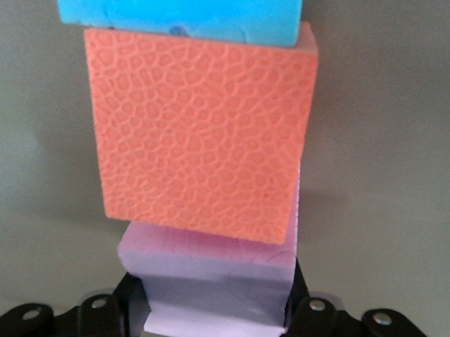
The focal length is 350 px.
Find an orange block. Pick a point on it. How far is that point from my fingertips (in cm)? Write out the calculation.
Where the fingertips would meet: at (217, 282), depth ≈ 16.4 cm
Orange block: at (199, 119), depth ≈ 9.4 cm
Ahead = object depth - fingertip depth = 9.4 - 16.4 = -7.0 cm
Right of the fingertips ≈ 0.0 cm
Down from the fingertips ≈ -7.1 cm
Distance = sqrt(ahead^2 + right^2 + down^2) = sqrt((-7.0)^2 + 0.0^2 + (-7.1)^2) = 10.0 cm
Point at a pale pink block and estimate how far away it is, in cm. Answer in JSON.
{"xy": [217, 289], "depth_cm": 13.1}
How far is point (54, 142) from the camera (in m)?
0.184
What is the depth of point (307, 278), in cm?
20.8
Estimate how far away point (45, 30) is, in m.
0.150
